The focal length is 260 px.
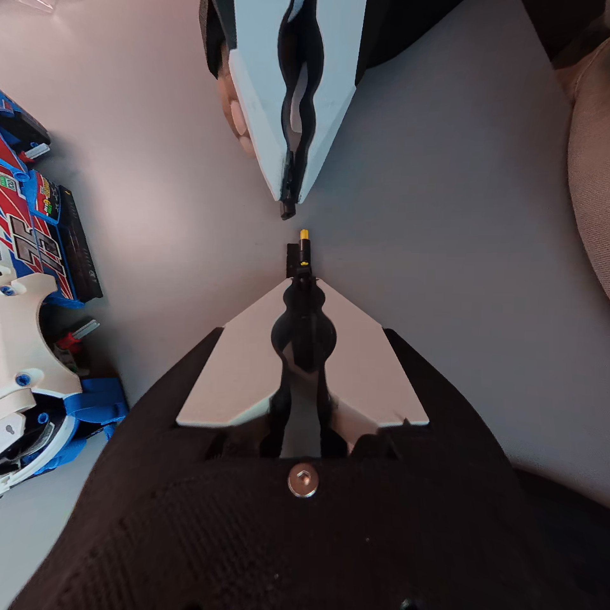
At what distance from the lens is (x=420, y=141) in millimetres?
171

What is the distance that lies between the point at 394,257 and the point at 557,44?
0.309 metres

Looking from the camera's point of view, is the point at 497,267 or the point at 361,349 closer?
the point at 361,349

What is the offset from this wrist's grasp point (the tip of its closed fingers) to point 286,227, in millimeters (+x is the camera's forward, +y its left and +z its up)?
(16, 12, 37)

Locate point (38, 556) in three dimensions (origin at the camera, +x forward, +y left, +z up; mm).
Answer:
(137, 143, -134)

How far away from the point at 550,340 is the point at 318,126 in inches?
6.48

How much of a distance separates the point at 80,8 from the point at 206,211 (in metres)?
0.279

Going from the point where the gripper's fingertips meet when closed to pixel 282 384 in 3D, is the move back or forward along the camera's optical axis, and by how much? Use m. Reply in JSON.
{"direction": "back", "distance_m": 0.079}

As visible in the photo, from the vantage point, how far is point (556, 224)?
0.148 metres

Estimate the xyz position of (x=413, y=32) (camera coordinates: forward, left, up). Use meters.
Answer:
(0.184, -0.078, 0.196)

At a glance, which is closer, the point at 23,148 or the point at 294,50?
the point at 294,50

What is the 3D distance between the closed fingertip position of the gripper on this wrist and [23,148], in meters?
0.258

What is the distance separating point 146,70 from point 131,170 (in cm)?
10.1

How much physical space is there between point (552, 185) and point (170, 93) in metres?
0.282

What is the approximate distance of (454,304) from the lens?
0.473 feet

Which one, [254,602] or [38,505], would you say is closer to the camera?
[254,602]

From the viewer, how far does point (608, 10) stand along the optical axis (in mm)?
172

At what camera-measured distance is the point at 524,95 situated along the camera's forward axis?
0.170 meters

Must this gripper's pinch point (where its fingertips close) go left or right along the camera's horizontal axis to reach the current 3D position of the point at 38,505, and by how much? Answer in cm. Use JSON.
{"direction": "left", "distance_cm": 14.9}

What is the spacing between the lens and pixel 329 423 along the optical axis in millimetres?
75

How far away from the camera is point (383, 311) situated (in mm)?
148

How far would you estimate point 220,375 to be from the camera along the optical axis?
0.077m

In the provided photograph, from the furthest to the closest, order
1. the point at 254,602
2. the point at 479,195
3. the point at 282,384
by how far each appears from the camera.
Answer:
the point at 479,195
the point at 282,384
the point at 254,602

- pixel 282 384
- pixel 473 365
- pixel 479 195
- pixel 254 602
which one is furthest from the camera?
pixel 479 195

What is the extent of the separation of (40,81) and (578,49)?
17.44 inches

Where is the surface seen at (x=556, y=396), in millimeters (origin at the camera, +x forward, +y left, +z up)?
(128, -125, -45)

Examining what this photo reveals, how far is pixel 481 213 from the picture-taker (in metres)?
0.155
